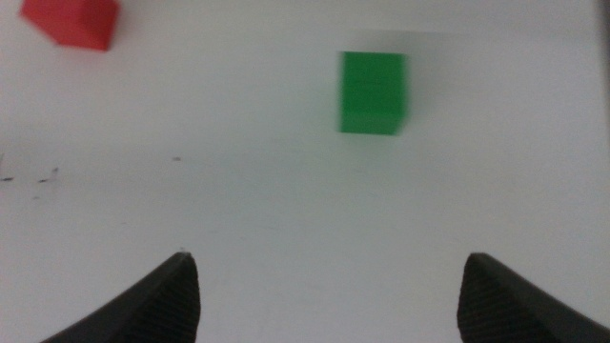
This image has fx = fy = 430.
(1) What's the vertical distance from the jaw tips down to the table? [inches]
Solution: The drop is 9.1 inches.
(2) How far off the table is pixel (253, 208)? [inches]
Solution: It's 0.0 inches up.
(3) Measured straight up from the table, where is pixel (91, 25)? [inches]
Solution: It's 1.1 inches up.
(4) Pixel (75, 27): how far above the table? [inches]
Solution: Its height is 1.4 inches.
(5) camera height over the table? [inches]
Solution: It's 14.0 inches up.
